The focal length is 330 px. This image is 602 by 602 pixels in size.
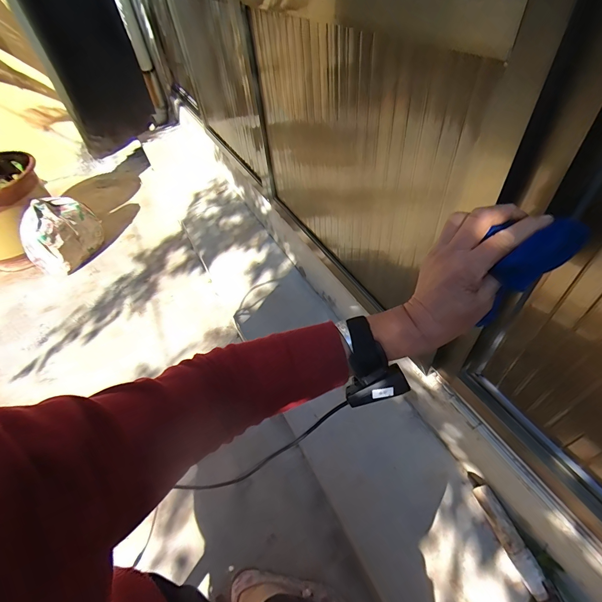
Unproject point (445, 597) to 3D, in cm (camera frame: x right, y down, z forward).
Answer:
(24.3, 49.8, 55.5)

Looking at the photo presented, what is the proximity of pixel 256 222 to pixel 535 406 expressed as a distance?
1.086 meters

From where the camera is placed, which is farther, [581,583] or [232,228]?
[232,228]

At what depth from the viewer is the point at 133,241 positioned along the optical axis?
158.2cm

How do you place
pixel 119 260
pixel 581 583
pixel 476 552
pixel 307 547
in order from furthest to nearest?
pixel 119 260 → pixel 307 547 → pixel 476 552 → pixel 581 583

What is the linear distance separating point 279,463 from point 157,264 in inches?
39.85

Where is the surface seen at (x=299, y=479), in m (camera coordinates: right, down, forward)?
(-0.004, 0.435, 0.806)

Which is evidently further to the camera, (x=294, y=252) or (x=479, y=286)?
(x=294, y=252)

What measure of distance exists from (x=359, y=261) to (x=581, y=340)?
27.16 inches

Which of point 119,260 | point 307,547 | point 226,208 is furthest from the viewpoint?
point 119,260

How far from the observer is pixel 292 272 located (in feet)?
3.591

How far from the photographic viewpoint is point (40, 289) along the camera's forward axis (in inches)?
54.42

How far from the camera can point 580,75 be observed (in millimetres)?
277

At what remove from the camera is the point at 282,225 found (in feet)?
3.609

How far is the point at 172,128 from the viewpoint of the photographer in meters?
2.034

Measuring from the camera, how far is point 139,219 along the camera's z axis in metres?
1.613

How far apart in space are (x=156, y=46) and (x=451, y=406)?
214.8 centimetres

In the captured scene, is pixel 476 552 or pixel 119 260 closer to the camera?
pixel 476 552

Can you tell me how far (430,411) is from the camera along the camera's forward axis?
27.34 inches

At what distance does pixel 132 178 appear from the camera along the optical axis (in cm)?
206.9

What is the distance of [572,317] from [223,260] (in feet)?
3.481

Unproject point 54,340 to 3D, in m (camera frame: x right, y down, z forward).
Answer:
(-0.912, 0.146, 1.228)

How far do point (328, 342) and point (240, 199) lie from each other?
3.951 feet
